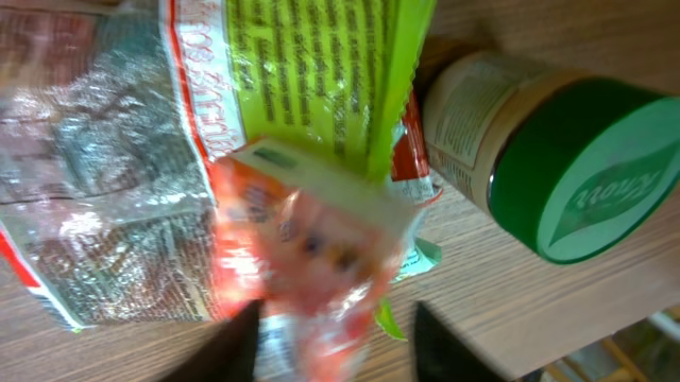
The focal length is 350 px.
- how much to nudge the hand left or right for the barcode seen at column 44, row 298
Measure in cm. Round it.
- left: 11 centimeters
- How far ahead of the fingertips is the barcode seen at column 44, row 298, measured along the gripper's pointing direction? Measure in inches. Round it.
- 1 inch
